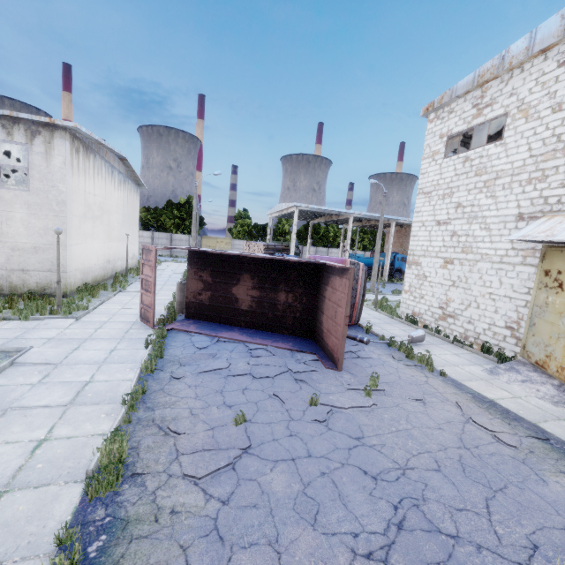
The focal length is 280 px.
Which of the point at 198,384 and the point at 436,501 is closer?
the point at 436,501

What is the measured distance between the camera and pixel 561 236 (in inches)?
312

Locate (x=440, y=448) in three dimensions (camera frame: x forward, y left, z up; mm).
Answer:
(5434, -3031, -3184)

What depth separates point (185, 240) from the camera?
151 feet

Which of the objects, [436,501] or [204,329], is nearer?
[436,501]

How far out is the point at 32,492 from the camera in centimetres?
380

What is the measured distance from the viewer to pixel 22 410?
540 cm

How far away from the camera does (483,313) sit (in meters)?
11.5

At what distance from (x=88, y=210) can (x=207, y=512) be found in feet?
56.9

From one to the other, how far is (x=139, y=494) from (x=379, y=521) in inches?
130

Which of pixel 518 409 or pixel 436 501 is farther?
pixel 518 409

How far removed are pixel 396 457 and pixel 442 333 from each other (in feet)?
32.7

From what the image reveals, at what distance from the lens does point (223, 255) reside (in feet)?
37.0

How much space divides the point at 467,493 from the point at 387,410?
7.19 ft

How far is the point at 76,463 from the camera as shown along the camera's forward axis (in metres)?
4.33

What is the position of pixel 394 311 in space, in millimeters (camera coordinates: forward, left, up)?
(16484, -6516, -1674)

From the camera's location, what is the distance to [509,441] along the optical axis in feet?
18.9

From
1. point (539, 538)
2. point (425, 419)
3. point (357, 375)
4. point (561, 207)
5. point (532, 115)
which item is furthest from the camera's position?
point (532, 115)

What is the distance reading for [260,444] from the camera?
5086 mm

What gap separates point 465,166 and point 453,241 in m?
3.33

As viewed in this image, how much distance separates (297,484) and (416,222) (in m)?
14.6

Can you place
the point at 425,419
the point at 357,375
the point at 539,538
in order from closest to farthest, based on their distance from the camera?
the point at 539,538
the point at 425,419
the point at 357,375

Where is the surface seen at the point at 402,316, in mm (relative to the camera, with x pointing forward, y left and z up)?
(16047, -6795, -1931)
